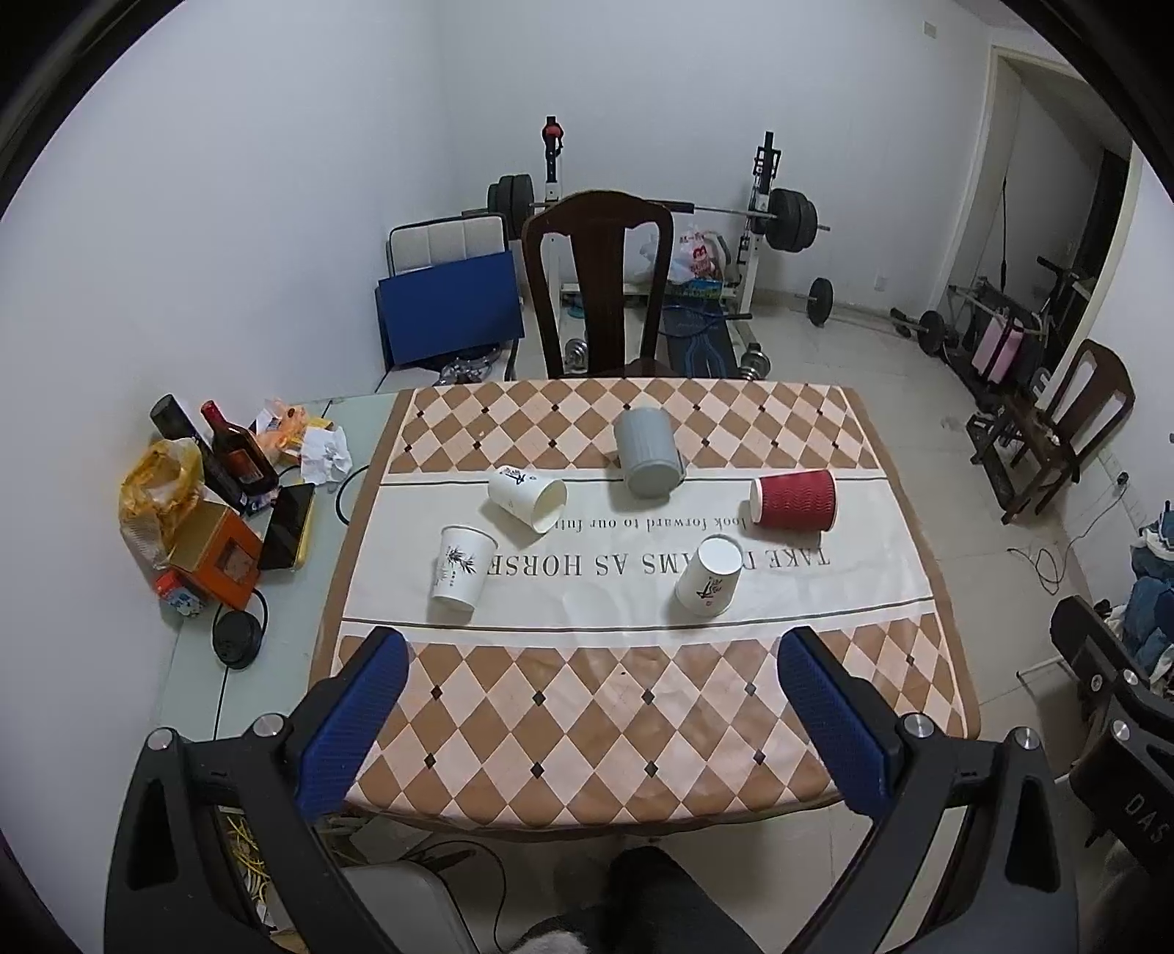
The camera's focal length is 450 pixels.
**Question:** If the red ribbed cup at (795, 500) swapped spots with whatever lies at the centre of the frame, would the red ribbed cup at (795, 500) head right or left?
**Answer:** left

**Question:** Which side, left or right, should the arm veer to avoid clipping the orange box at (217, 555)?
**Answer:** right

